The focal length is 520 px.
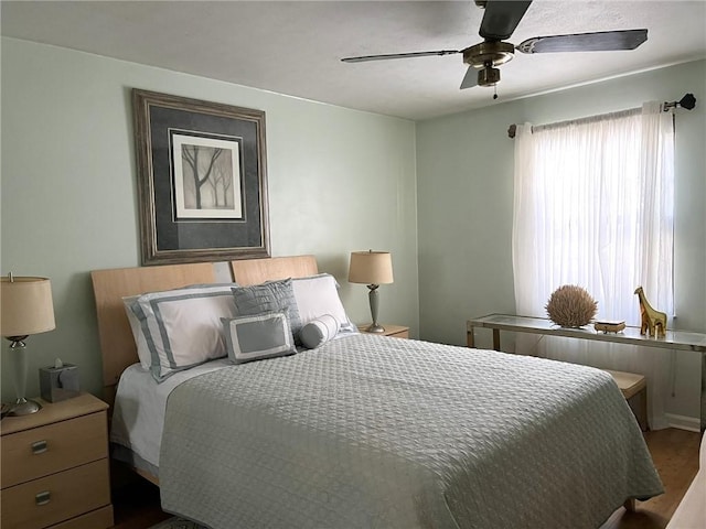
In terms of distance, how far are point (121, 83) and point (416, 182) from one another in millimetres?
2849

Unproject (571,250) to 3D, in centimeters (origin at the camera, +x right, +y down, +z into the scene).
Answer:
(170, -11, 404)

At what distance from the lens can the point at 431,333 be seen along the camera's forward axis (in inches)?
200

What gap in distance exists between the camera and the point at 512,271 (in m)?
4.47

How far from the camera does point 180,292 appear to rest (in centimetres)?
295

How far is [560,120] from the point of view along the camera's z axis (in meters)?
4.06

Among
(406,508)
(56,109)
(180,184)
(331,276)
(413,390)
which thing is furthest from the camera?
(331,276)

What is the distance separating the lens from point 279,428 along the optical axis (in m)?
1.96

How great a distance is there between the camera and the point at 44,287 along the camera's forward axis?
2418 mm

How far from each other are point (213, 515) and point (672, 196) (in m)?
3.45

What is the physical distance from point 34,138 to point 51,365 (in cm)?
121

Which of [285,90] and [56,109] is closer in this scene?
[56,109]

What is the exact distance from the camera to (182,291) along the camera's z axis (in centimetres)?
298

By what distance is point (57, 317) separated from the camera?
2818 millimetres

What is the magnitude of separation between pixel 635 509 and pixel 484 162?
292 centimetres

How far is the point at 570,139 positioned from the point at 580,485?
273 centimetres

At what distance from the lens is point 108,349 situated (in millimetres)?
2918

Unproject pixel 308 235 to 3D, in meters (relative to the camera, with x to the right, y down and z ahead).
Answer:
(-0.36, -0.23, 4.14)

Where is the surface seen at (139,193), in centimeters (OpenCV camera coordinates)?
(-129, -43, 313)

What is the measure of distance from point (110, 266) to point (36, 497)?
125 cm

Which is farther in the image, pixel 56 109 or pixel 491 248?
pixel 491 248

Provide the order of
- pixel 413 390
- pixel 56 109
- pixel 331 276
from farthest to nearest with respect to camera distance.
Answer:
pixel 331 276
pixel 56 109
pixel 413 390
